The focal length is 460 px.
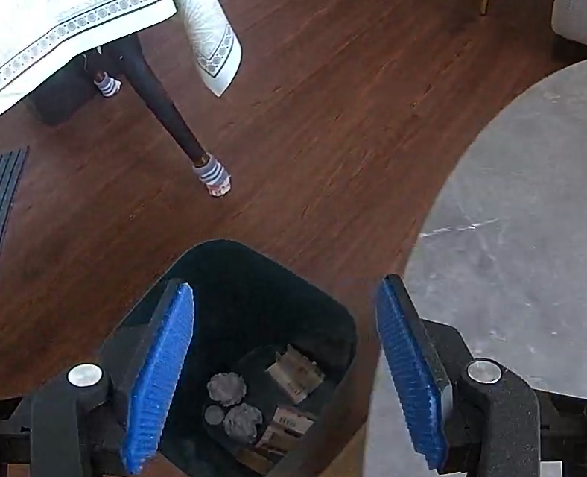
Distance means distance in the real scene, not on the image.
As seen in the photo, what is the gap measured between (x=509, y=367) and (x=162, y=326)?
0.129 metres

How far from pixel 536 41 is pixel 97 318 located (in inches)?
49.42

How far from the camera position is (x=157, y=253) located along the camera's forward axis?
84.6cm

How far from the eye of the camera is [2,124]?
1181 millimetres

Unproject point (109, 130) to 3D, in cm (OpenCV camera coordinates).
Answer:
(-46.6, -26.2, 106.9)

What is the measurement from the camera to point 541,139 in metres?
0.212

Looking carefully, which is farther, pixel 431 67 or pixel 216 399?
pixel 431 67

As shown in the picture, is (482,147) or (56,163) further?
(56,163)

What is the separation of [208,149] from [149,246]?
10.25 inches

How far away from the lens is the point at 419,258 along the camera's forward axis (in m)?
0.188

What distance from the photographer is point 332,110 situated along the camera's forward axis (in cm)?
98.8

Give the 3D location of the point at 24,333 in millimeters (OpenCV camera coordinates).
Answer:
(-523, 207, 780)

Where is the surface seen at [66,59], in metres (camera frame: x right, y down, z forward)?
(-0.274, -0.206, 0.470)

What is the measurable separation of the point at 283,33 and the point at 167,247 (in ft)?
2.341

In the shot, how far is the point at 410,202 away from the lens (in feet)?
2.711

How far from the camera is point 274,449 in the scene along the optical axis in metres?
0.614

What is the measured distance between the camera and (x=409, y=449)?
148 mm

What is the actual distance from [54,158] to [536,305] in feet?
3.773

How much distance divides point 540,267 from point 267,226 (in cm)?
69.0

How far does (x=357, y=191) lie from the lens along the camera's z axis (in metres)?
0.861

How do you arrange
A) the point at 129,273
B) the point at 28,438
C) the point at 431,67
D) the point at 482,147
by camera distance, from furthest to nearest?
the point at 431,67
the point at 129,273
the point at 482,147
the point at 28,438

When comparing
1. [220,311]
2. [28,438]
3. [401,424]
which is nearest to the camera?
[28,438]

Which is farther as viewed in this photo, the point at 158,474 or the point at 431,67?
the point at 431,67
